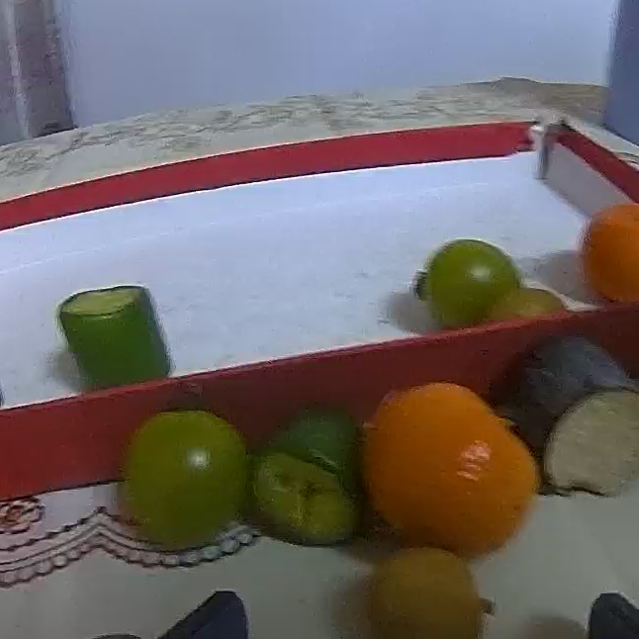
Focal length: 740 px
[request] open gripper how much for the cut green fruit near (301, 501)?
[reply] 28 mm
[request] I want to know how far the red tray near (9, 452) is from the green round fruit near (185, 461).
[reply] 59 mm
